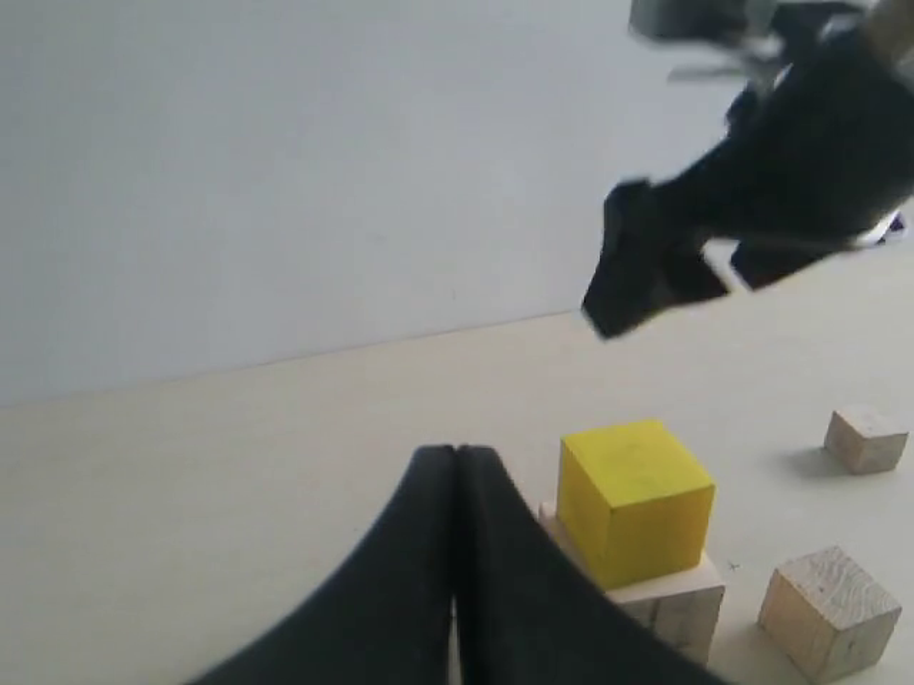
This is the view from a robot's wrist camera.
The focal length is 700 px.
The straight-line distance between the large pale wood cube seen at <677, 605> and the yellow cube seen at <636, 495> is 7 centimetres.
The yellow cube seen at <636, 495> is roughly 9 centimetres across.
The range from the camera to the small wood cube seen at <826, 612> is 40 centimetres.
